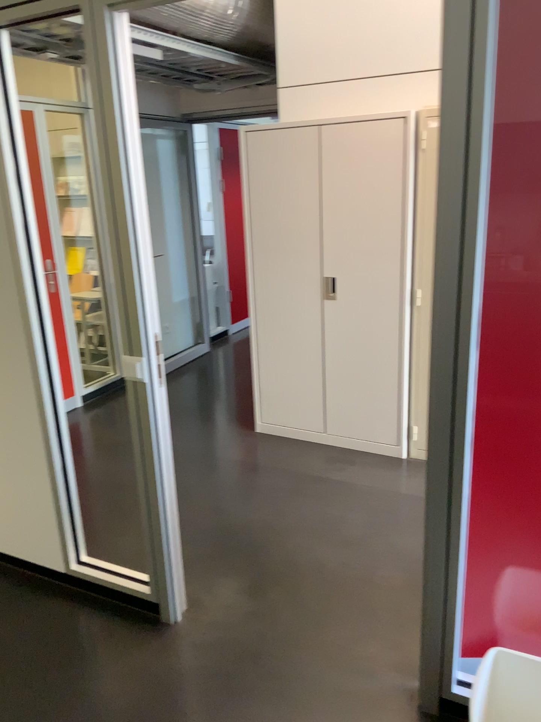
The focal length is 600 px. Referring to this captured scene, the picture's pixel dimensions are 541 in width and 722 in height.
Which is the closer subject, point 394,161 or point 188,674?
point 188,674

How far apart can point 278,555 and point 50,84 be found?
3.25 m

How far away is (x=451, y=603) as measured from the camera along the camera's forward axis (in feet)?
5.75

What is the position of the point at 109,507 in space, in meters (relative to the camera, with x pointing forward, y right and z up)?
(3.04, -0.81, -0.78)

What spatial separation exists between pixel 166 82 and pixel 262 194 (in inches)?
65.5

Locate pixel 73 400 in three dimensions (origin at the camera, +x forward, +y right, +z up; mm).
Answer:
(4352, -1426, -345)

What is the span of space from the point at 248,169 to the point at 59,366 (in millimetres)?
1865

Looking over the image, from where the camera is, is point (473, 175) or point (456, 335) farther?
point (456, 335)

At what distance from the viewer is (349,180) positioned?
126 inches

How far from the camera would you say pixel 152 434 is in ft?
6.88

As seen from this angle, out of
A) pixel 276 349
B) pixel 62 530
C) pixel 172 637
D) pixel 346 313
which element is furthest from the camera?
pixel 276 349

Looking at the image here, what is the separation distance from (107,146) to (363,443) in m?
2.40

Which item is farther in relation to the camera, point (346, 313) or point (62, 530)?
point (346, 313)

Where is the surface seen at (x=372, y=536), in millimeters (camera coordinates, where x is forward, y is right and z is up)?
(2740, 470, -836)

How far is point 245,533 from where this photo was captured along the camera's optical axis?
2824 mm

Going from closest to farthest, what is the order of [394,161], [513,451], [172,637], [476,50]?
[476,50] → [513,451] → [172,637] → [394,161]

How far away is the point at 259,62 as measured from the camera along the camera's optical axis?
13.4ft

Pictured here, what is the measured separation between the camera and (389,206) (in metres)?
3.15

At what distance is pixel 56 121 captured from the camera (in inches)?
163

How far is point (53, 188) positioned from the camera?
4156 mm

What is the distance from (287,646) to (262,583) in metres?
0.36

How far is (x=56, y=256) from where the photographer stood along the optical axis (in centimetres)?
426

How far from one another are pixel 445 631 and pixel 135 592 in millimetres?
1213
